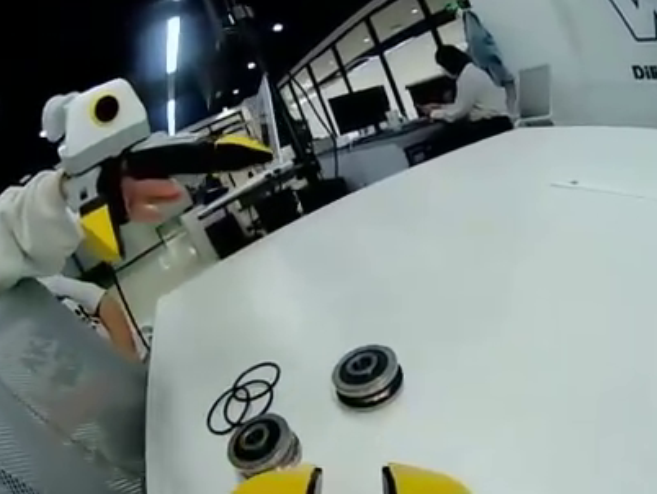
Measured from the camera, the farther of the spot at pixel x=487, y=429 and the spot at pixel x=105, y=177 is the spot at pixel x=105, y=177.
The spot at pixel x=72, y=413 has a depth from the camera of 21.1 cm.
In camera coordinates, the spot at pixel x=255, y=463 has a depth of 15.3 cm.
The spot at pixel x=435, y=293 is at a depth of 27.5 cm.
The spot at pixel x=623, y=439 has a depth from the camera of 9.4 cm.
